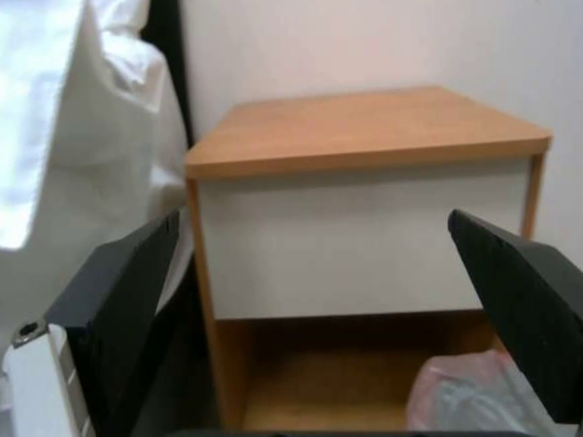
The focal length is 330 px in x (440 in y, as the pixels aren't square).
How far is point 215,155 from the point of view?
14.39 inches

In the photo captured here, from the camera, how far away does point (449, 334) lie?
602 millimetres

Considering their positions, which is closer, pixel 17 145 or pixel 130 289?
pixel 130 289

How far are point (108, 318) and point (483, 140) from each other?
34.5 cm

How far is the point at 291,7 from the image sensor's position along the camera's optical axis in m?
0.612

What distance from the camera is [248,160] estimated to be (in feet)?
1.111

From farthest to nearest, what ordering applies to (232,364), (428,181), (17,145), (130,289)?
1. (232,364)
2. (428,181)
3. (17,145)
4. (130,289)

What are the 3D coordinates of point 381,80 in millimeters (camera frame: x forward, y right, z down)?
(645, 177, -206)

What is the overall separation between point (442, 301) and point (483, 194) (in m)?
0.108

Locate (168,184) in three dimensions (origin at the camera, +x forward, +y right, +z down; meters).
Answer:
(0.456, -0.173, -0.036)

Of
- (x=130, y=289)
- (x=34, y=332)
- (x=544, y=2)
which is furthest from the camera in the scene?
(x=544, y=2)

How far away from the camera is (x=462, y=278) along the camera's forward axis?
1.274ft

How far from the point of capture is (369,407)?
57.7 centimetres

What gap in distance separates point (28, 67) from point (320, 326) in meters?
0.676

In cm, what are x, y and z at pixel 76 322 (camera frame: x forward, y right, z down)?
(7.1, -4.8, 1.8)

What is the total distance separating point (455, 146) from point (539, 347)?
10.55 inches

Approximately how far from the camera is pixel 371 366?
64.1 cm

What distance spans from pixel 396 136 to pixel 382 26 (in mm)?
336

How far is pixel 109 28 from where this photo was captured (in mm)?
437

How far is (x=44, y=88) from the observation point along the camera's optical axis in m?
0.117

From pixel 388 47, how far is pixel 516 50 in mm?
240

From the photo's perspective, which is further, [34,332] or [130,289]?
[130,289]

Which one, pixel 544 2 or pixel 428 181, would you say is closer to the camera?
pixel 428 181
